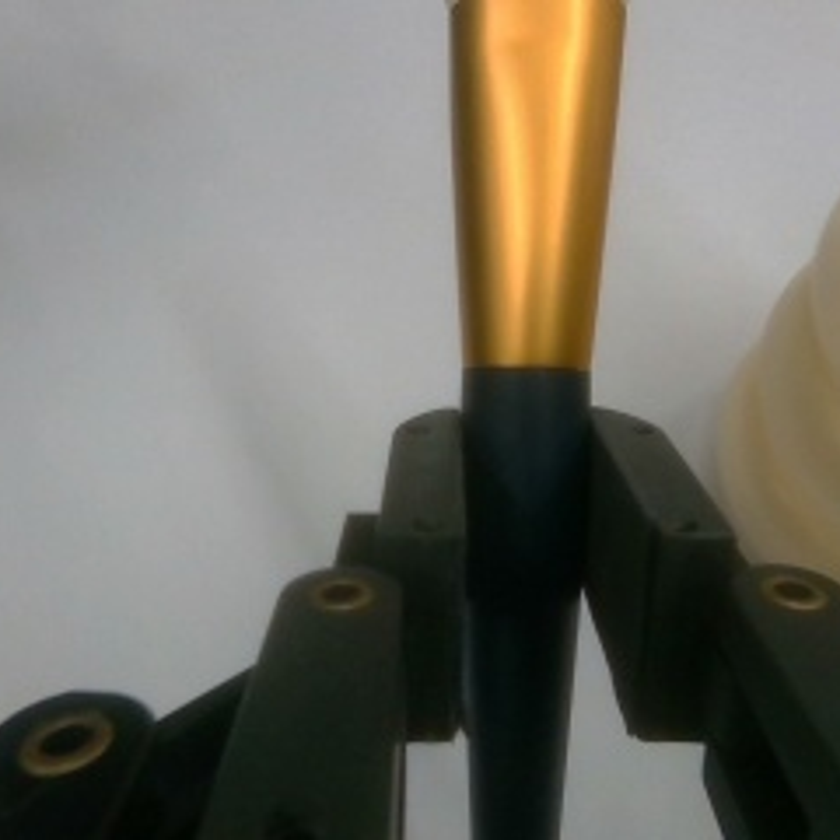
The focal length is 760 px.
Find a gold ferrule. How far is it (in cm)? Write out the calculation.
Location: (537, 47)
Endpoints: (456, 185), (607, 185)
Size in pixels = 607 - 456 = 151 px
True size: about 1.6 cm
Depth = focal length * true size / size in pixels = 760 * 1.6 / 151 = 8.1 cm
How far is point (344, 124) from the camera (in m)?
0.302
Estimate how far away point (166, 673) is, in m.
0.199
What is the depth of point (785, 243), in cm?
27.6
